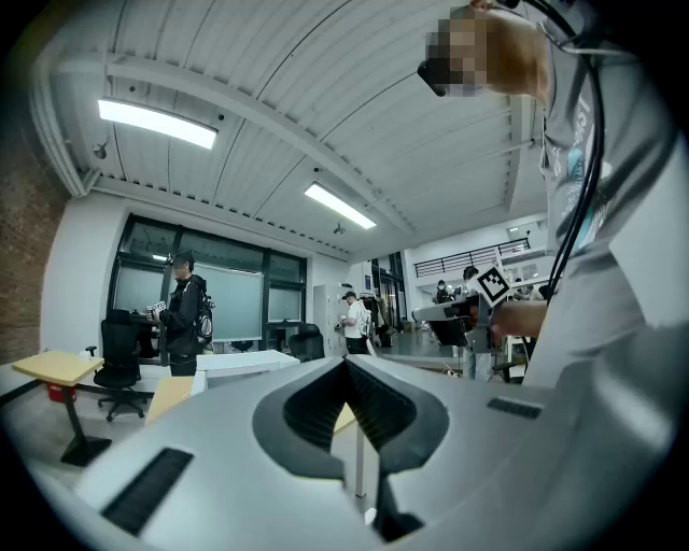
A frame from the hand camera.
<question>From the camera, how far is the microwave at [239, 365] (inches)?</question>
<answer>Approximately 23.5 inches.</answer>
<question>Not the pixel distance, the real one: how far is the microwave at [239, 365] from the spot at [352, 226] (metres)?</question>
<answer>Approximately 3.107 metres.</answer>
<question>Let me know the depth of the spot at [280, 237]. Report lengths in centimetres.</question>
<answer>Approximately 312.1 centimetres.</answer>
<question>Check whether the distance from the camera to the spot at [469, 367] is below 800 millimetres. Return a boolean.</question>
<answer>False</answer>
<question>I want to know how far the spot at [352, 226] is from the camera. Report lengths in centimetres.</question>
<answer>Approximately 327.3 centimetres.</answer>
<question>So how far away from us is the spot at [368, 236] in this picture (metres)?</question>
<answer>Approximately 3.732 metres.</answer>
